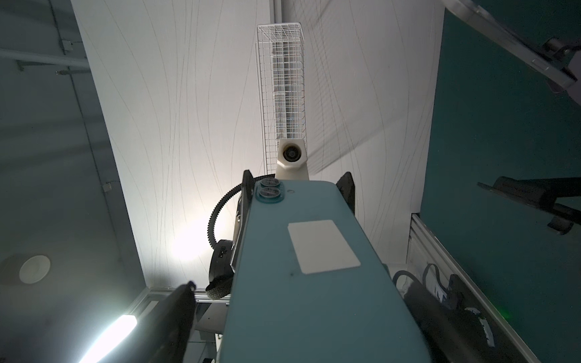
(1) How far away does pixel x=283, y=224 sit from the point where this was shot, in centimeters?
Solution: 11.6 cm
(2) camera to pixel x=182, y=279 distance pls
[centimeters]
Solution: 85.4 cm
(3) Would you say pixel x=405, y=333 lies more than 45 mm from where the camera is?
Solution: yes
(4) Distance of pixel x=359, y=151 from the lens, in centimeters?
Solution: 63.7 cm
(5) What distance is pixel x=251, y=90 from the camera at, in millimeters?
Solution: 620 mm
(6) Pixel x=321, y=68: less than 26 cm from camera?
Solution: no
